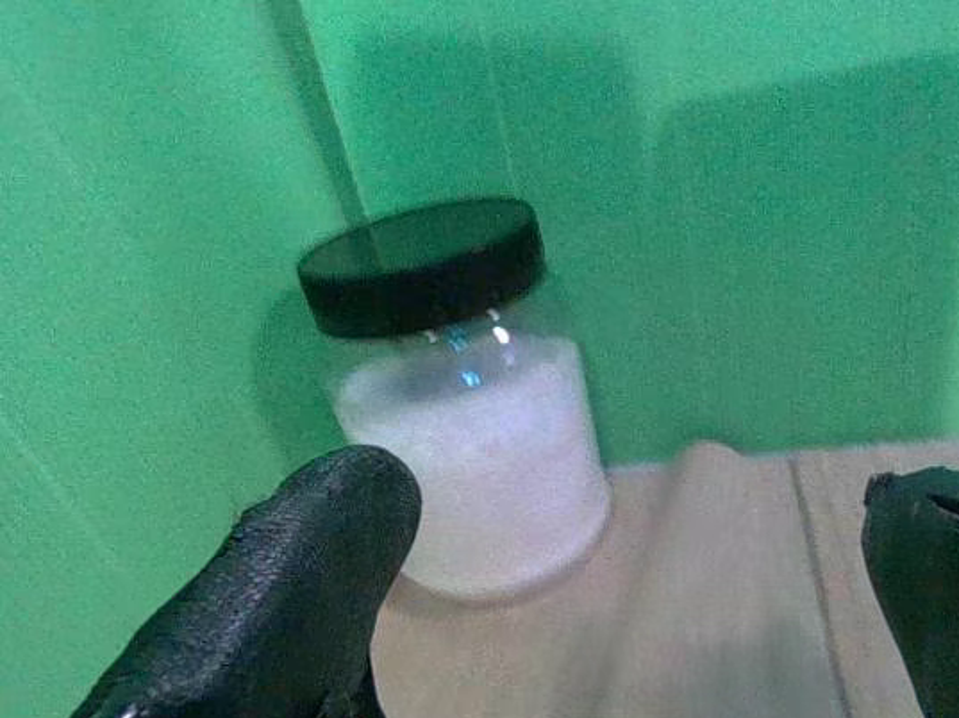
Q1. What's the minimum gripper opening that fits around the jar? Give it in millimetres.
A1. 105 millimetres

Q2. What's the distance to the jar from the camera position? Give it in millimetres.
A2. 284 millimetres

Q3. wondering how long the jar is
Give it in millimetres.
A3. 172 millimetres

